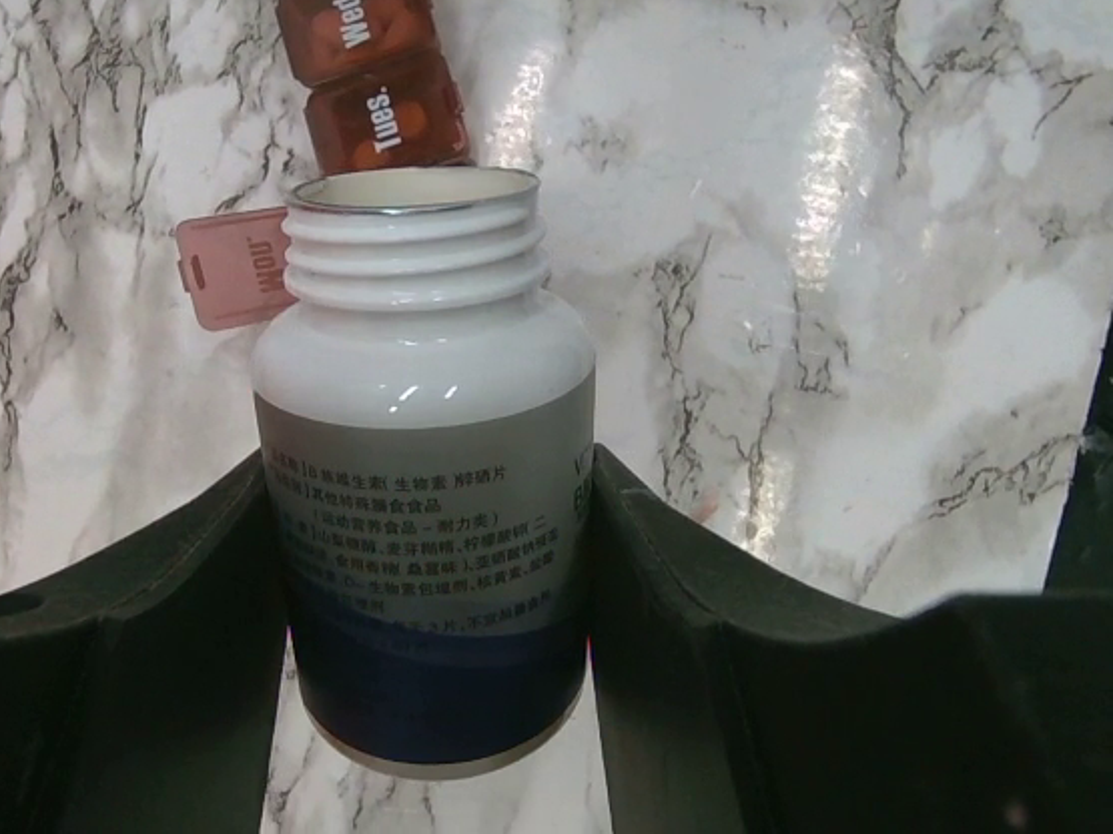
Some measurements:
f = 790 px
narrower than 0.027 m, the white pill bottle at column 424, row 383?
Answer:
No
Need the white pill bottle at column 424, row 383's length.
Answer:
About 0.090 m.
